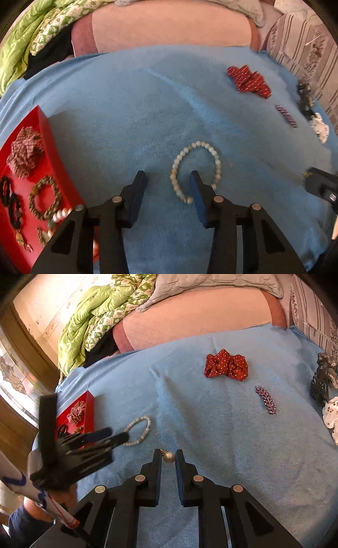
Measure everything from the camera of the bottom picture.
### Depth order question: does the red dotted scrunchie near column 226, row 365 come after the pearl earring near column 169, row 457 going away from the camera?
Yes

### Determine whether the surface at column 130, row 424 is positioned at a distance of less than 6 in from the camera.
No

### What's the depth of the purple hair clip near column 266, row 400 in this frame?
Somewhere near 16.3 cm.

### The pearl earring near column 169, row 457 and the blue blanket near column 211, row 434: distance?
Around 9.0 cm.

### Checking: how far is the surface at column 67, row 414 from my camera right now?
Looks like 37.0 cm.

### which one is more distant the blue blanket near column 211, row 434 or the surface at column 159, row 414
The more distant is the surface at column 159, row 414.

